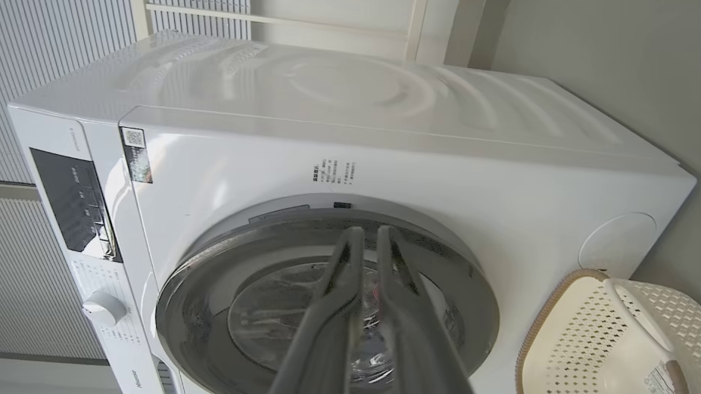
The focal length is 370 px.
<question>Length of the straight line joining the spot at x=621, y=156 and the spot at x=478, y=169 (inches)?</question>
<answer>~8.7 inches</answer>
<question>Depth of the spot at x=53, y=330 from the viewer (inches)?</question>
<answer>It's 85.1 inches away.</answer>
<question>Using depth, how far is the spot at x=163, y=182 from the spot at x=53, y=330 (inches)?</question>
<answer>The distance is about 96.6 inches.</answer>
